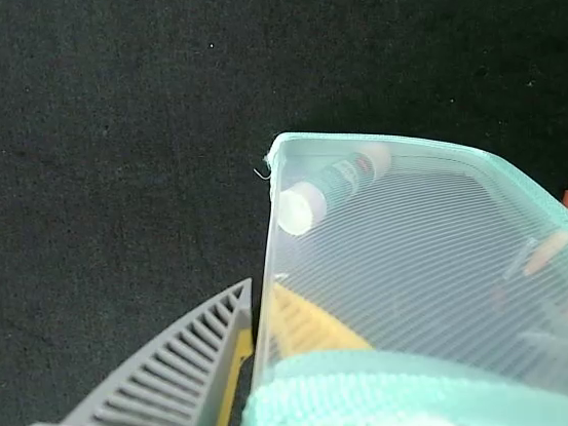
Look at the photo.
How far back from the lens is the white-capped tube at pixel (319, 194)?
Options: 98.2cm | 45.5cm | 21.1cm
21.1cm
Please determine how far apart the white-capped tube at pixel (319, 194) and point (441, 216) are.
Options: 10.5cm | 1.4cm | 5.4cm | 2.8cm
5.4cm
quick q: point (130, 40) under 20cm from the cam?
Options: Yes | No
No
